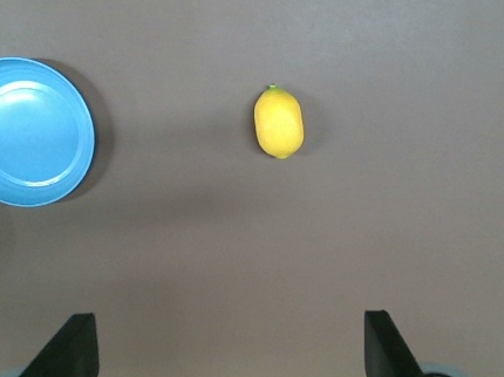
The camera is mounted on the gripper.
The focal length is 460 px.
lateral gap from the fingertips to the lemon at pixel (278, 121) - right by 34 mm
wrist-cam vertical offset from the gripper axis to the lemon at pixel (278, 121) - up by 53 mm
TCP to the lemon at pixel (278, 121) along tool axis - 389 mm
